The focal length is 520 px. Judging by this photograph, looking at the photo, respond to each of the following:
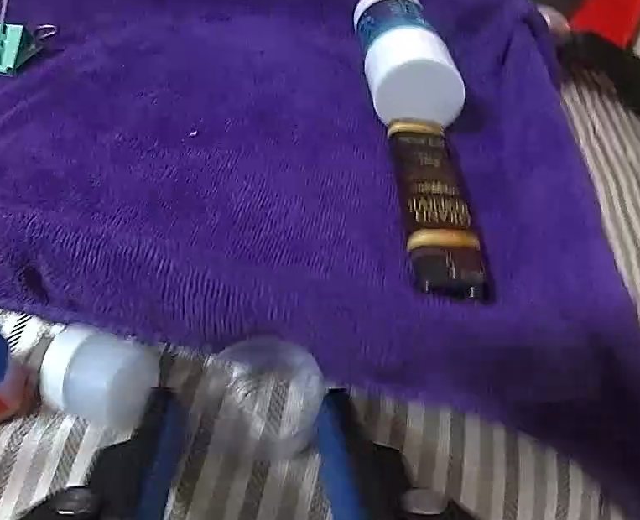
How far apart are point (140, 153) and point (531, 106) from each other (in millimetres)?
149

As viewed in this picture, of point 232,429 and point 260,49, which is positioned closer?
point 232,429

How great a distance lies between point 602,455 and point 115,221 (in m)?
0.161

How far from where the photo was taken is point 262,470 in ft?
0.385

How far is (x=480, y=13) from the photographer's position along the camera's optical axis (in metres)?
0.228

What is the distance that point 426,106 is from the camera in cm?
18.8

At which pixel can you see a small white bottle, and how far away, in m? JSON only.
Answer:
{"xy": [96, 370], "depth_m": 0.107}

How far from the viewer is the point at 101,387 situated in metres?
0.106

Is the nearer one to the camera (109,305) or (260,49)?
(109,305)

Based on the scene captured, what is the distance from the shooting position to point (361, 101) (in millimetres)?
211

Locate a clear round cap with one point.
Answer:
(264,391)

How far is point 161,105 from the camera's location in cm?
20.0

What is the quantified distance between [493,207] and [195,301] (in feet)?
0.379

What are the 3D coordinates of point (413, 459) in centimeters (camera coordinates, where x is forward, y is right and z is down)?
(12.2, 2.4, 4.9)

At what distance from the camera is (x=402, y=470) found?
0.090 meters

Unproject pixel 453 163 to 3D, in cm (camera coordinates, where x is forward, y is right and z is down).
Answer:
(18.0, 4.8, -3.4)

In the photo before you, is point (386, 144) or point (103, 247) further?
point (386, 144)

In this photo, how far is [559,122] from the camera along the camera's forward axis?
166mm

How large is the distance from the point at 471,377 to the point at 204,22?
0.737 ft
